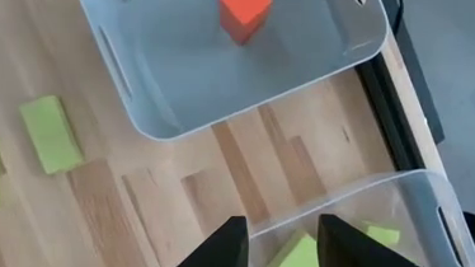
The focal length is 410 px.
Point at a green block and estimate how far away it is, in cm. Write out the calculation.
Position in the image: (43, 115)
Opposite edges: (37, 99), (65, 169)
Apparent span = √((65 − 37)² + (169 − 99)²) = 75 px
Physical span ≈ 6.5 cm
Distance = focal length × physical span / apparent span = 410 × 6.5 / 75 = 35.5 cm
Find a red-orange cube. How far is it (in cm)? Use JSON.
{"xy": [247, 0], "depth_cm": 30.6}
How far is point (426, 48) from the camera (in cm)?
127.7
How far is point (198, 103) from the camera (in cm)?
37.2
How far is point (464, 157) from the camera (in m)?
1.295
